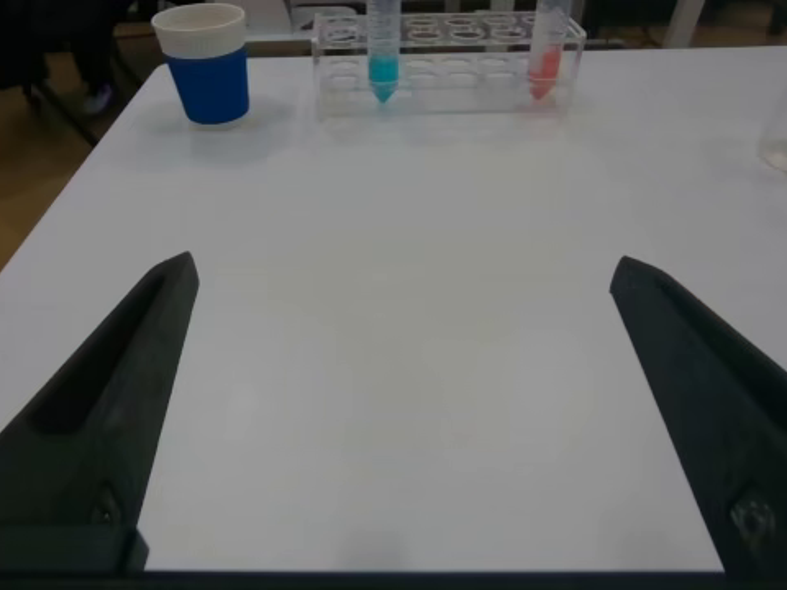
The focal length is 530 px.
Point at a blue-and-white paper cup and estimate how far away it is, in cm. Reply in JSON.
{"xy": [199, 30], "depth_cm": 41.7}
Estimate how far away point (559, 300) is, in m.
0.318
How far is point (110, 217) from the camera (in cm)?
39.0
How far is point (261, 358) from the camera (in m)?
0.290
